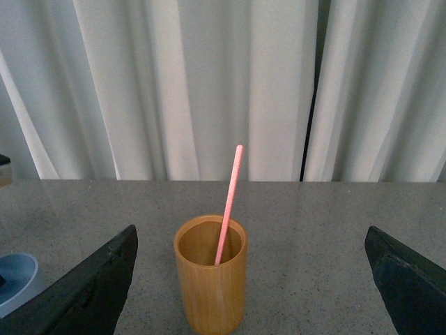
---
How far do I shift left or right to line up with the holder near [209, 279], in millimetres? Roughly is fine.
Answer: Left by 22 mm
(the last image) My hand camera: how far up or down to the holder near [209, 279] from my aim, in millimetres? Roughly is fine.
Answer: Down by 166 mm
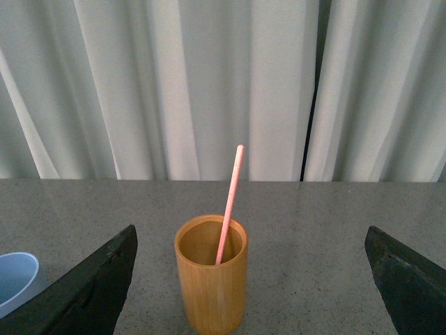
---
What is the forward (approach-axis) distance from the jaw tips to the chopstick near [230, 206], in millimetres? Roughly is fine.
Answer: 184 mm
